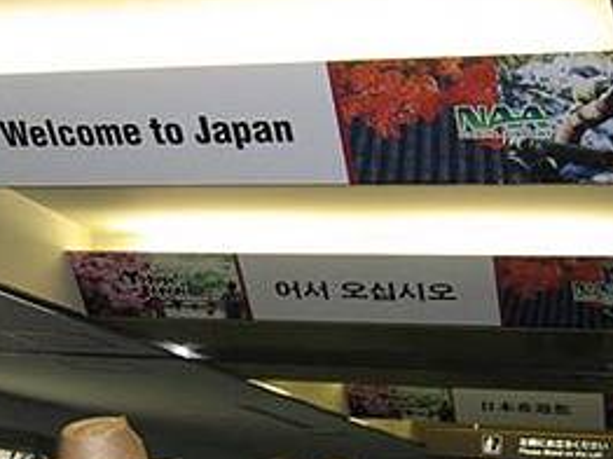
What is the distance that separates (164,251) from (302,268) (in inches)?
32.1

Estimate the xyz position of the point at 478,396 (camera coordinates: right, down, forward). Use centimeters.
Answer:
(112, 110, 1025)

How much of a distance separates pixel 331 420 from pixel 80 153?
7.53 meters

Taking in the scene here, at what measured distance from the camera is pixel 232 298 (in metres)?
7.27

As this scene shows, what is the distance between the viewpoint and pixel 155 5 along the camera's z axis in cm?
461

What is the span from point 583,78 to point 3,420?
8.08 m

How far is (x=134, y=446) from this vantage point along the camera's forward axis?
11.4ft

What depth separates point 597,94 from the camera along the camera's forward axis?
14.3ft

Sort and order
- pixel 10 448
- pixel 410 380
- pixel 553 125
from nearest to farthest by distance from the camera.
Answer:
pixel 553 125
pixel 410 380
pixel 10 448

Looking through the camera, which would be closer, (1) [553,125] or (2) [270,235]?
(1) [553,125]

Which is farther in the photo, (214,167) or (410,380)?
(410,380)

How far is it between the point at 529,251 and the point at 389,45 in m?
2.98

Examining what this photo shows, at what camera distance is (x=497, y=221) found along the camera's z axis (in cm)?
748

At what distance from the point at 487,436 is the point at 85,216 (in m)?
5.27

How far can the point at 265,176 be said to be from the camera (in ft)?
15.5

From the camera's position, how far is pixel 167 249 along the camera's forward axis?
312 inches

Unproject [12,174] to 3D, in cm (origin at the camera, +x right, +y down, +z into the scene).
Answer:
(-96, -18, 498)

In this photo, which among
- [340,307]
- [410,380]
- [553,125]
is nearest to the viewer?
[553,125]

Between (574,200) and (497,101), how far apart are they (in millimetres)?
2636

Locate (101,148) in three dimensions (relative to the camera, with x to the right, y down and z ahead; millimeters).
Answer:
(-641, -254, 4791)

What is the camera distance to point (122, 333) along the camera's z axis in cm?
808

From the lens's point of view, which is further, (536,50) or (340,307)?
(340,307)

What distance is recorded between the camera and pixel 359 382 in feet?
33.1
